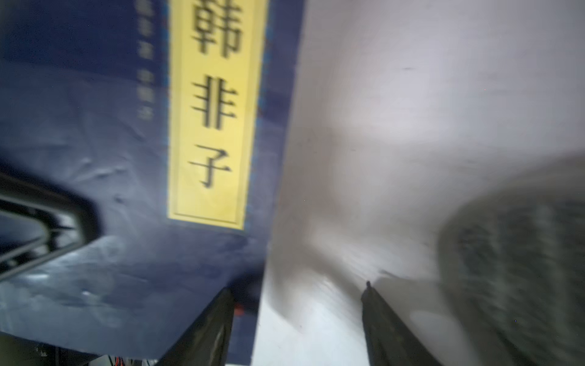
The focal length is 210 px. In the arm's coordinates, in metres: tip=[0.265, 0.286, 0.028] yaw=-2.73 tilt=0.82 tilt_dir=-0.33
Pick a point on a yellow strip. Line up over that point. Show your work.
Yellow strip: at (212, 110)
Going straight down, the gripper lands at: (317, 284)
Gap right in the image ≈ -0.003 m
Gap up in the image ≈ 0.071 m
Image right, in the arm's axes = (cos(yaw), sin(yaw)) = (cos(-2.73), sin(-2.73)) = (-0.916, -0.400)
Image up, in the arm's axes = (-sin(yaw), cos(yaw)) = (0.400, -0.916)
Move = gap right · image right + gap up · image up = -0.003 · (-0.916, -0.400) + 0.071 · (0.400, -0.916) = (0.031, -0.064) m
New position = tip + move = (0.265, 0.286) + (0.031, -0.064) = (0.296, 0.222) m
Length of the move = √(0.031² + (-0.064)²) = 0.071 m
Lined up before moving (within 0.02 m)? 0.071 ≥ 0.02, so no
